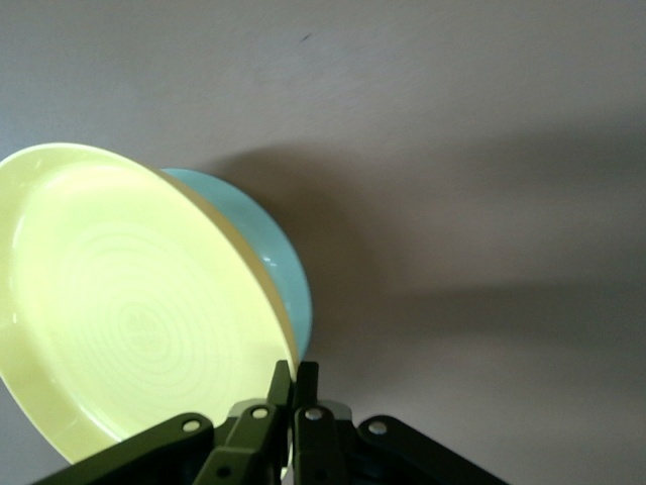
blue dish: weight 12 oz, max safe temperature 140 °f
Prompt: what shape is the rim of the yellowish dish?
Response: it's round, though it looks like an oval from this angle.

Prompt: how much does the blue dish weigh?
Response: 12 oz

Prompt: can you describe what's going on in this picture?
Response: a shiny pale yellow-green dish sits in front of a blue one on the left, against a plain greyish surface. black gripper fingers come in from the bottom, right by the edge of the dish. the rest of the surface is mostly empty apart from some soft shadows.

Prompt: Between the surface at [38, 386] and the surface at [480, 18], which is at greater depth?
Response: the surface at [38, 386]

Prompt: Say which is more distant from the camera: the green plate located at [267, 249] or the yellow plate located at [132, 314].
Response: the green plate

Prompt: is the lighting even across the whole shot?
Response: no, the left side is brighter and there are soft dark shadows over to the right.

